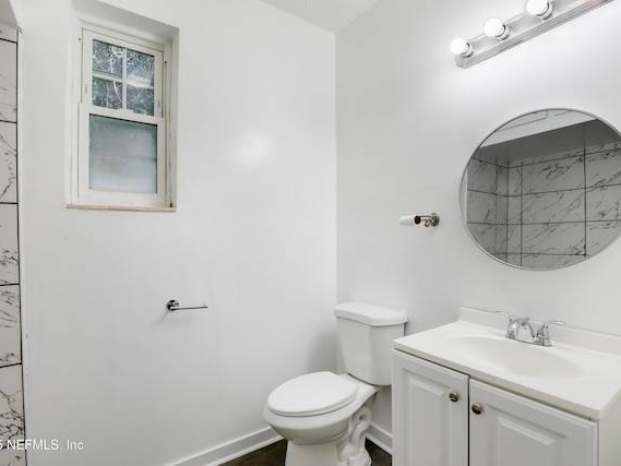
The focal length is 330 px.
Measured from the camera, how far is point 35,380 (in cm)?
135

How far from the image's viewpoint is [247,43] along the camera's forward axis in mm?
1881

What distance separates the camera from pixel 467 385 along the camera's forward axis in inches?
40.0

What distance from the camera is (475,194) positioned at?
1.47m

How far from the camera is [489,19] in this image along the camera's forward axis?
1373 mm

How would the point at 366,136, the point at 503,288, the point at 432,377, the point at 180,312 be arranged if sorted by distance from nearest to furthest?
1. the point at 432,377
2. the point at 503,288
3. the point at 180,312
4. the point at 366,136

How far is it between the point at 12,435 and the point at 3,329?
423 millimetres

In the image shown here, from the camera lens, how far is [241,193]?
1857mm

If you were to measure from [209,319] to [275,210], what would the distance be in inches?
28.3

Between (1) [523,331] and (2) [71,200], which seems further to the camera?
(2) [71,200]

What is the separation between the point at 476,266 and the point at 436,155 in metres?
0.57

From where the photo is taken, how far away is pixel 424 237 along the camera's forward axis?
167cm

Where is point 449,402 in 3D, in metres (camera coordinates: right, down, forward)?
(0.45, 0.55, 1.07)

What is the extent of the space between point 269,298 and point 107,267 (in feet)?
2.78

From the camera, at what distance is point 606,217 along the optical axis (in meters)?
1.11

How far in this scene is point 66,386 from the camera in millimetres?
1414

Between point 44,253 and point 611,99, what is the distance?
86.7 inches

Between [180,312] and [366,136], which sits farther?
[366,136]

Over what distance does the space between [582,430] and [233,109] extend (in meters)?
1.90

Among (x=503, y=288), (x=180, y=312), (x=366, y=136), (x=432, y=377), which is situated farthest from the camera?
(x=366, y=136)

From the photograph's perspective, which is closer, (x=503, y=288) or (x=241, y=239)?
(x=503, y=288)

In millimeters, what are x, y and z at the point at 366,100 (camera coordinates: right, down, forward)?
(342, -809, 2008)

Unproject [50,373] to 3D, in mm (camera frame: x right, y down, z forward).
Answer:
(-1091, 592, 1385)
